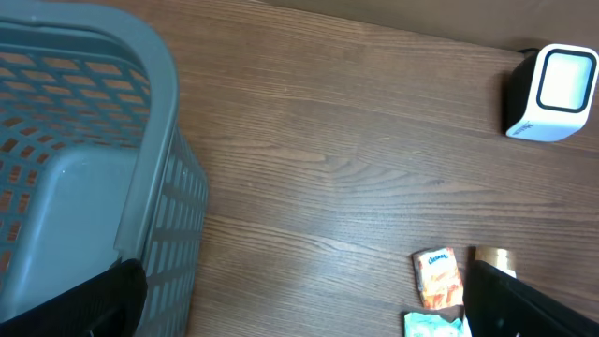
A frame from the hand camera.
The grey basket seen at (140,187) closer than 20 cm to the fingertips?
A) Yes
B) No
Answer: A
